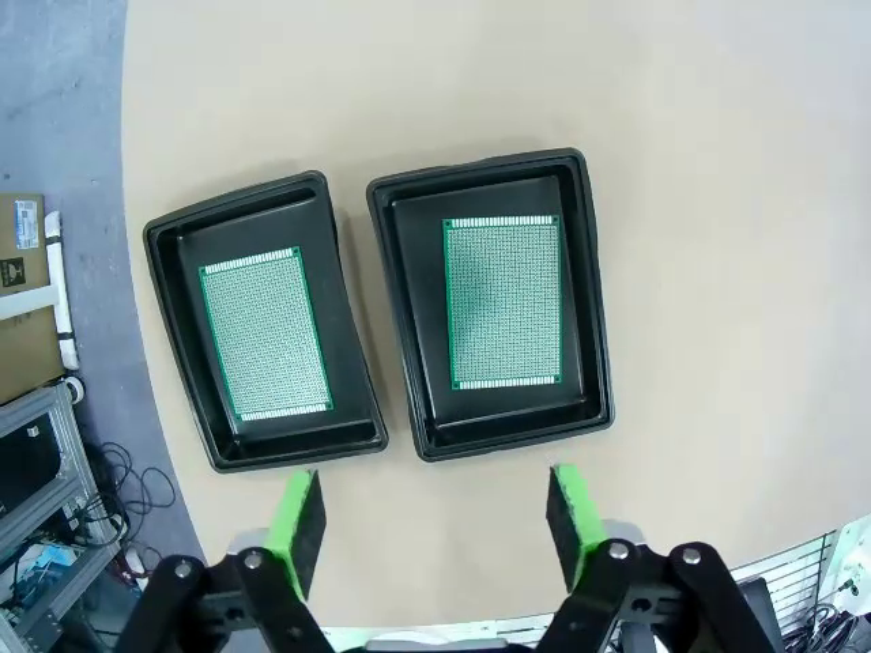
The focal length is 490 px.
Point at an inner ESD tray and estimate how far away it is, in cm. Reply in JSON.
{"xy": [457, 422], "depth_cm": 35.2}
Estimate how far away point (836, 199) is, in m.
0.316
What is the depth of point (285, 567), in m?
0.100
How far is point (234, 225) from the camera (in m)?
0.317
